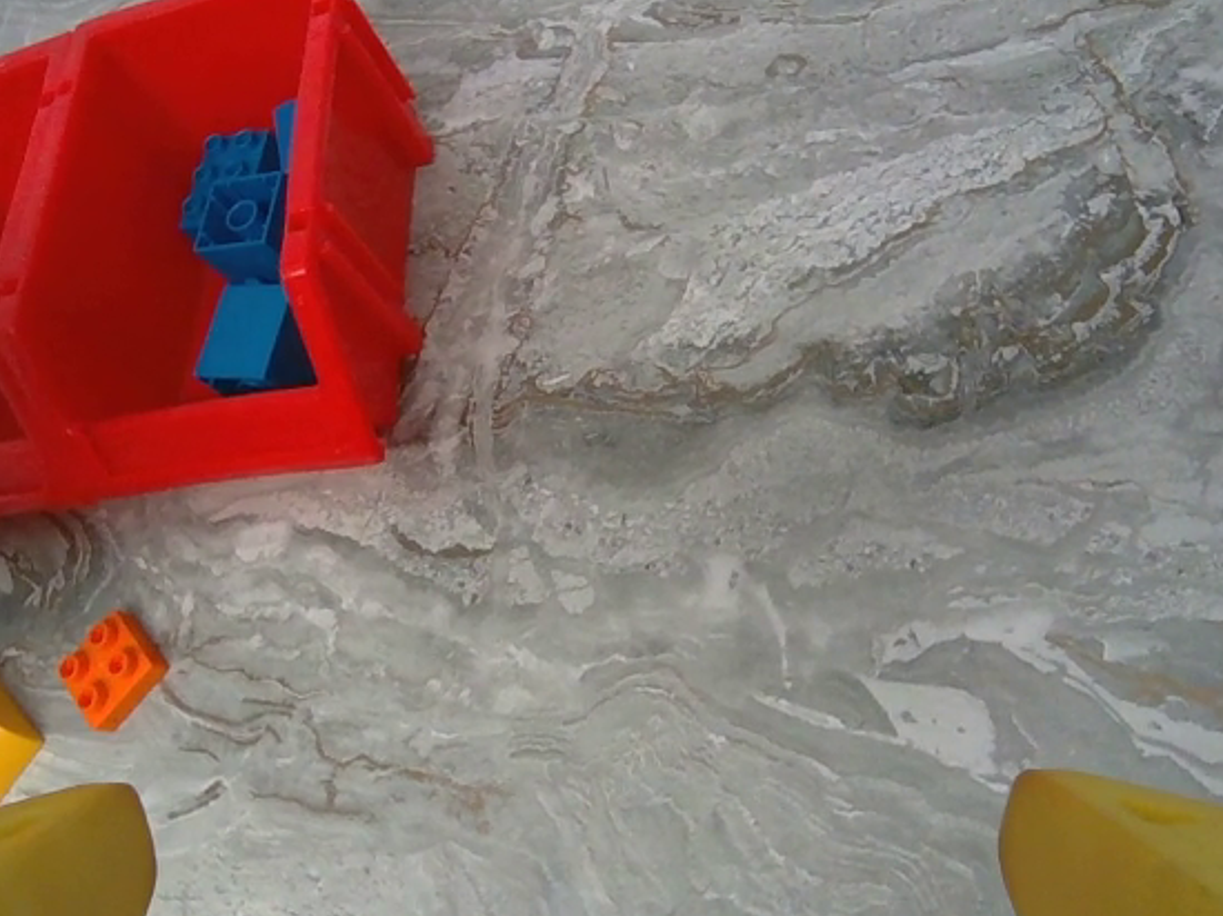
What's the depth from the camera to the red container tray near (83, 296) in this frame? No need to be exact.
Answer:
31 cm
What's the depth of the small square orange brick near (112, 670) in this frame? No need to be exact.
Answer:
31 cm
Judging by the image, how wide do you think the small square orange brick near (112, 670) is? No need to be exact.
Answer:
3 cm
